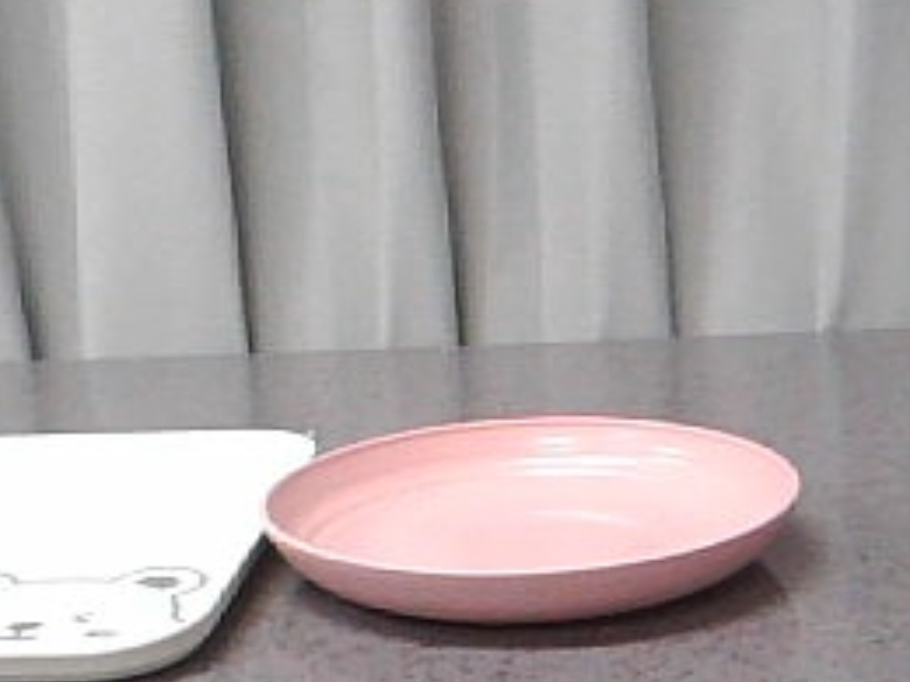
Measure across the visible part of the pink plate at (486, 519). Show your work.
Actual size ≈ 19.0 cm
Edge pixels: (267, 519), (782, 519)
Size in pixels = 782 - 267 = 515 px
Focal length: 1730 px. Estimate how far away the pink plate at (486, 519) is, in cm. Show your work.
Distance = focal length * actual size / size in pixels = 1730 * 19.0 / 515 = 63.8 cm
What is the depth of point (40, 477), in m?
0.764
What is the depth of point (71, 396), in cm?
94.8
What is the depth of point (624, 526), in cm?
66.4
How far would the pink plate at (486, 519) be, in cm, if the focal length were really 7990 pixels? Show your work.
Distance = focal length * actual size / size in pixels = 7990 * 19.0 / 515 = 294.8 cm
